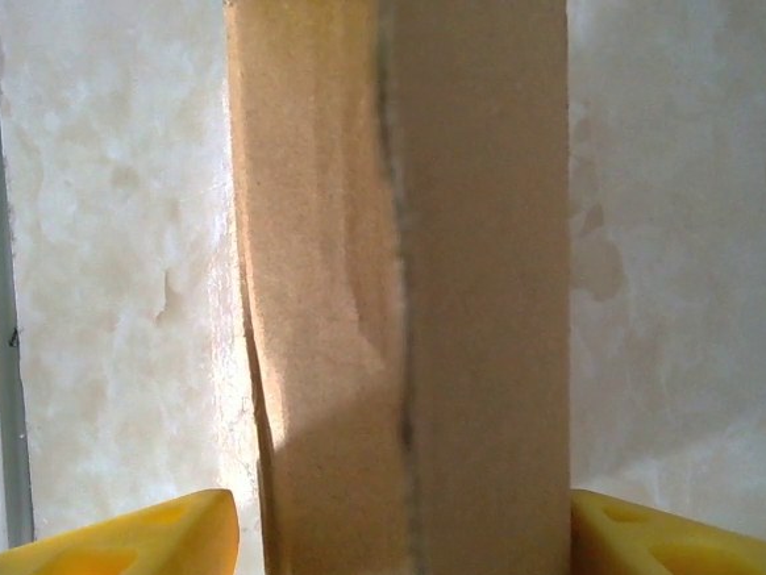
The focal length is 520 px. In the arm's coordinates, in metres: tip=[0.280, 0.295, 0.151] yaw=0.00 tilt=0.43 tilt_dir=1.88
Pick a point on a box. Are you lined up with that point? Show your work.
Box: at (400, 125)
Spot straight below the gripper: (394, 516)
Offset right in the image ~ 0.005 m
Offset up in the image ~ 0.061 m
Image right, in the arm's axes = (cos(yaw), sin(yaw)) = (cos(0.00), sin(0.00)) = (1.000, 0.000)
Image up, in the arm's axes = (-sin(yaw), cos(yaw)) = (0.000, 1.000)
Move = offset right * image right + offset up * image up = 0.005 * (1.000, 0.000) + 0.061 * (0.000, 1.000) = (0.005, 0.061) m
New position = tip + move = (0.280, 0.295) + (0.005, 0.061) = (0.285, 0.356) m
Length of the move = sqrt(0.005**2 + 0.061**2) = 0.061 m
Lined up (within 0.02 m)? 0.061 >= 0.02, so no
